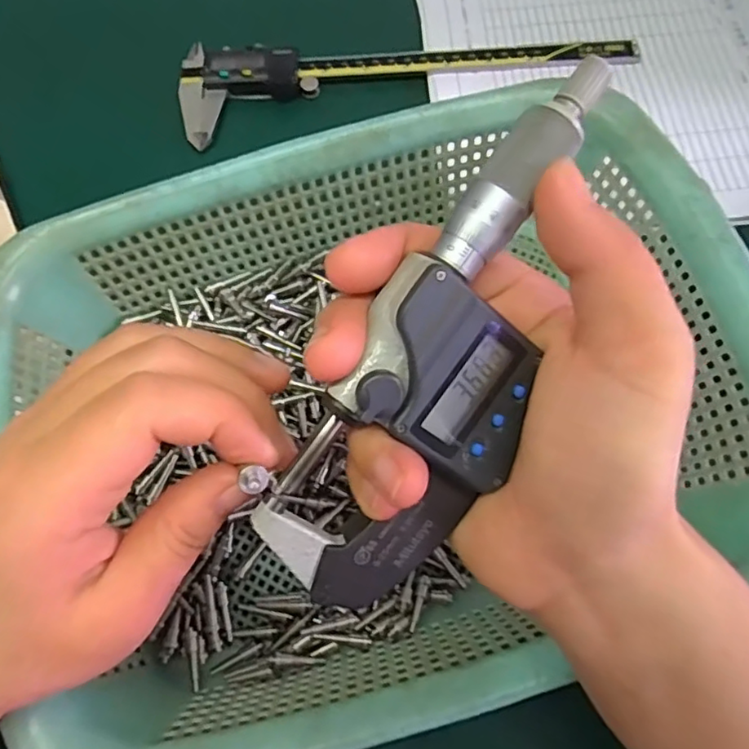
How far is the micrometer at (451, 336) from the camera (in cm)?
16.1
